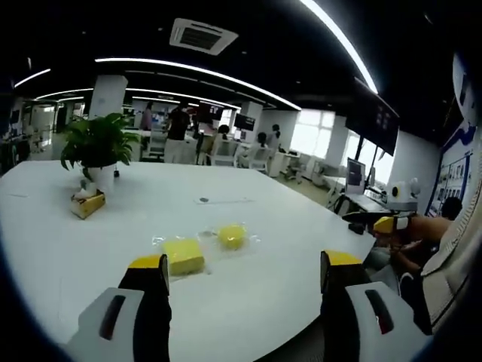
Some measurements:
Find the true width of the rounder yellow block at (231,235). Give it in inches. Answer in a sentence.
That'd be about 3.0 inches.
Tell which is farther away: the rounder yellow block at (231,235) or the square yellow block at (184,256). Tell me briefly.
The rounder yellow block, I'd say.
